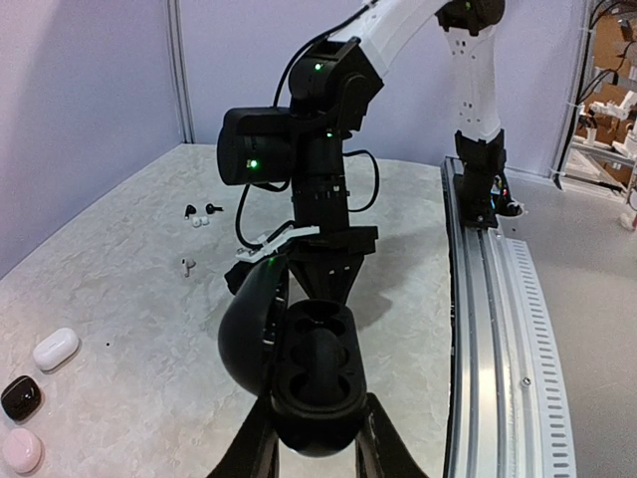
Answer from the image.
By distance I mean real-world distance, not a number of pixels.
**The point at [498, 306] is how far from the point at [358, 189]? No need to be exact.**
Approximately 35 centimetres.

**The point at [209, 405] is how far from the point at [350, 403]? No need to be exact.**
Approximately 27 centimetres.

**The point at [280, 322] is how far from the point at [413, 387]? No need to be exact.**
Approximately 26 centimetres.

**the depth at the point at [358, 189]? No need to be exact.**
Approximately 64 centimetres.

